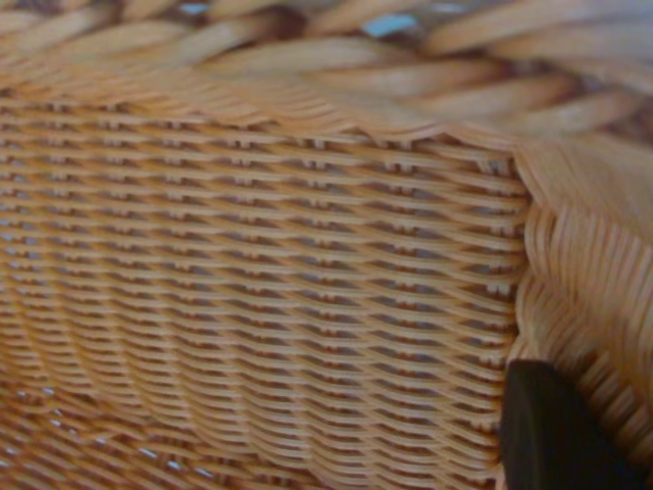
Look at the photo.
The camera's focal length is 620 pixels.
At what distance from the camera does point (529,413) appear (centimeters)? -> 10.5 cm
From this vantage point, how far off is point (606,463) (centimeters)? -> 8.8 cm
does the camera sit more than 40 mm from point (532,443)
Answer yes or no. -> Yes
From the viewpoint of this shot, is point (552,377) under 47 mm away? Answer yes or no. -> No
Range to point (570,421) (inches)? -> 3.9 in
